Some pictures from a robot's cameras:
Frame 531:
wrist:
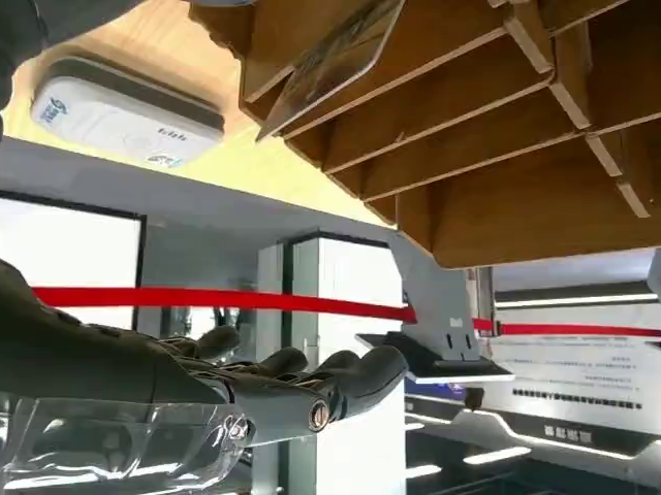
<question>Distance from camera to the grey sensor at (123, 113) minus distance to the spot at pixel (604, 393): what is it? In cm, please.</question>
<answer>About -550.7 centimeters.</answer>
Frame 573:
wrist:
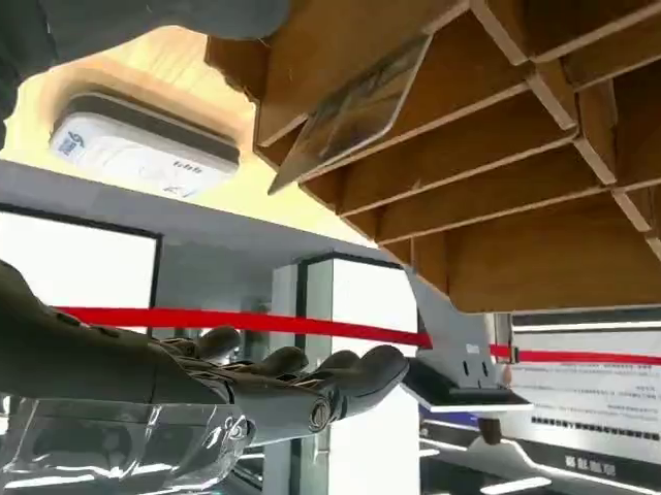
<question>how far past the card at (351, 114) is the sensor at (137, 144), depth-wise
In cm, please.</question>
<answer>About 16.5 centimeters.</answer>
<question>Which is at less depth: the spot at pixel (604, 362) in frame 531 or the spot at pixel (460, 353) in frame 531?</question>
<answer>The spot at pixel (460, 353) in frame 531.</answer>
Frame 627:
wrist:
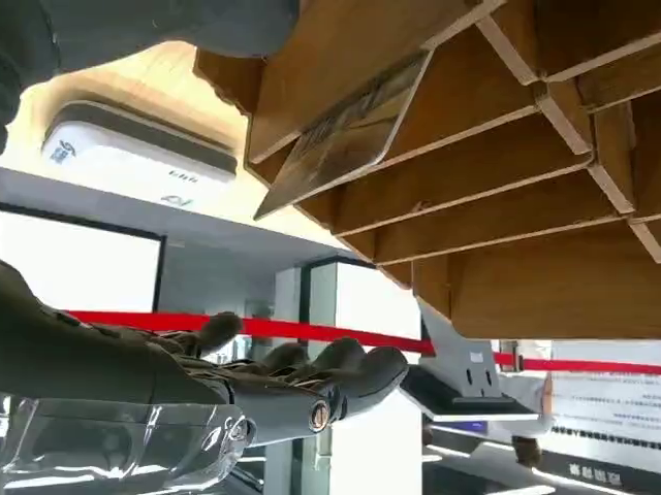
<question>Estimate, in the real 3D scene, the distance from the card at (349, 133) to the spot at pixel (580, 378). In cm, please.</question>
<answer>About 706.0 centimeters.</answer>
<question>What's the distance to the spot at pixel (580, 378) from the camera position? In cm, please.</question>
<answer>About 612.0 centimeters.</answer>
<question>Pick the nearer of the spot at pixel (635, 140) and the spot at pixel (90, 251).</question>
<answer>The spot at pixel (635, 140).</answer>
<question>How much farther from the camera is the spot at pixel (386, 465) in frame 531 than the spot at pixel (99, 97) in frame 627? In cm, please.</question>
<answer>329.6 centimeters.</answer>
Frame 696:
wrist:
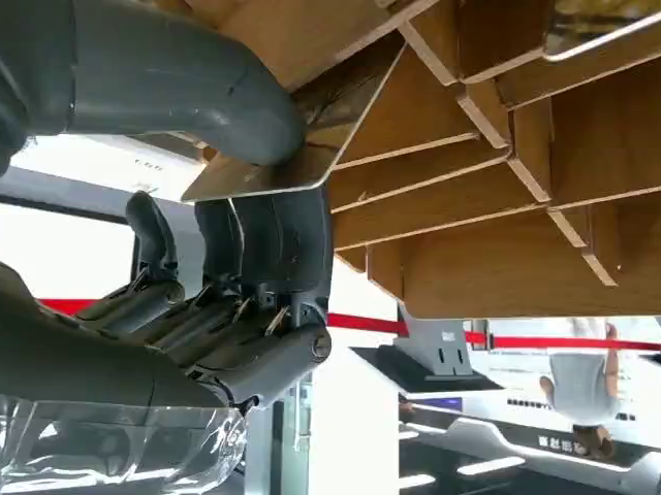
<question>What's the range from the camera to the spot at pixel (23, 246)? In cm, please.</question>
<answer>About 263.1 centimeters.</answer>
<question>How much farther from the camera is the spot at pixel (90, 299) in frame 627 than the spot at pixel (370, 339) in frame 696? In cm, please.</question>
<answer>121.2 centimeters.</answer>
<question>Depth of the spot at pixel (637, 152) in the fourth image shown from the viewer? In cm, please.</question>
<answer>About 13.0 centimeters.</answer>
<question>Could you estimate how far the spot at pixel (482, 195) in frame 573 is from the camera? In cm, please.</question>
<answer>About 18.0 centimeters.</answer>
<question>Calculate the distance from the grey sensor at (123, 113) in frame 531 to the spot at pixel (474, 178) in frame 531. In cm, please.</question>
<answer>About 23.0 centimeters.</answer>
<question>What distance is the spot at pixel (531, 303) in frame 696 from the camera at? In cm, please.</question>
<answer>About 19.2 centimeters.</answer>
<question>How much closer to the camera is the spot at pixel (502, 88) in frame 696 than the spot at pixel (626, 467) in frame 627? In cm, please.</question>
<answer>535.8 centimeters.</answer>
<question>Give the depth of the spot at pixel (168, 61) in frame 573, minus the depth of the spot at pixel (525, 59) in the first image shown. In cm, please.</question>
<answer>11.8 centimeters.</answer>
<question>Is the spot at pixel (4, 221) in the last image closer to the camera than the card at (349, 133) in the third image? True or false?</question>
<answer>False.</answer>
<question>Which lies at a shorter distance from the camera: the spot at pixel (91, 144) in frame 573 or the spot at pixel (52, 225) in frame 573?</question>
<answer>The spot at pixel (91, 144) in frame 573.</answer>
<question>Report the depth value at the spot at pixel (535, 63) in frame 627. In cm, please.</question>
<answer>About 11.0 centimeters.</answer>
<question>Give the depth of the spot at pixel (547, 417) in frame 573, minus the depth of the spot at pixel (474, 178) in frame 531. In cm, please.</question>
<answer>599.1 centimeters.</answer>
